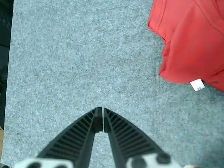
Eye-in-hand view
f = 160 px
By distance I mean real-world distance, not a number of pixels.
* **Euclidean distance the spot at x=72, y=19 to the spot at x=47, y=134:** 0.262 metres
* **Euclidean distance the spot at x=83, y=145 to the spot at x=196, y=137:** 0.225 metres
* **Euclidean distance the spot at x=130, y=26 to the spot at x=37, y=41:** 0.233 metres
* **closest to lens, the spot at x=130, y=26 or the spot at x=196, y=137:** the spot at x=196, y=137
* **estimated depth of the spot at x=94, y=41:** 0.327 metres
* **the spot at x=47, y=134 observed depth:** 0.357 metres
